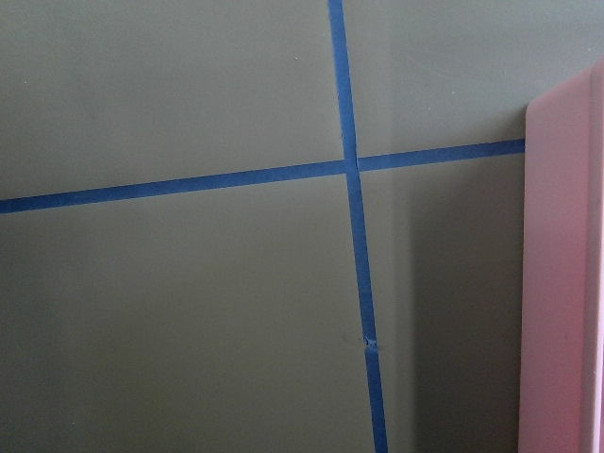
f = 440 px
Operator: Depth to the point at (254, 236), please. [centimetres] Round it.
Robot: 32 centimetres.
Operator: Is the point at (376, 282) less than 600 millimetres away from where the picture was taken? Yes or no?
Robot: Yes.
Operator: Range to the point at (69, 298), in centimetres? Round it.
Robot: 33 centimetres.
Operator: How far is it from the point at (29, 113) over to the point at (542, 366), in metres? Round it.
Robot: 0.39 metres.
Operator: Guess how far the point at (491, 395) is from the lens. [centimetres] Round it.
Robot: 33 centimetres.
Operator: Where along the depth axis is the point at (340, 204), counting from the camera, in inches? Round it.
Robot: 12 inches.
